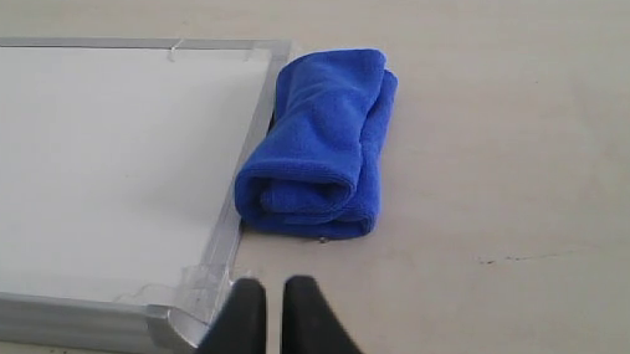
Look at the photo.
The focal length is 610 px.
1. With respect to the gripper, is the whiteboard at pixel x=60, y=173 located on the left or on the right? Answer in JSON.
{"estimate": "left"}
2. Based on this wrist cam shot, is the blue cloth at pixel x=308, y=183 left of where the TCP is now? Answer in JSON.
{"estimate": false}
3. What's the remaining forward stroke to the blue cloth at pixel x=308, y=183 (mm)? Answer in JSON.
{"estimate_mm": 212}
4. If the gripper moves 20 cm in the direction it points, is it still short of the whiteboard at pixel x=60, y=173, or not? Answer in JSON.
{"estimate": true}
